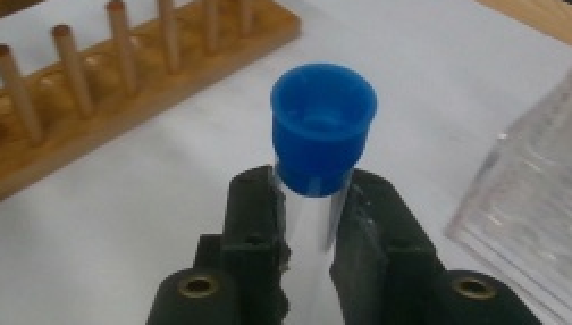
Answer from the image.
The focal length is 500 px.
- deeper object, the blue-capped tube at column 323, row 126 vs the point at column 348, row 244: The point at column 348, row 244
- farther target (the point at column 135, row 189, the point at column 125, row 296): The point at column 135, row 189
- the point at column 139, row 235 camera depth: 10 inches
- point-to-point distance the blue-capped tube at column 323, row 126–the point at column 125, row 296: 7 inches
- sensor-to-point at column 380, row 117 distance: 12 inches
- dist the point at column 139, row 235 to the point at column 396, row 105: 7 inches
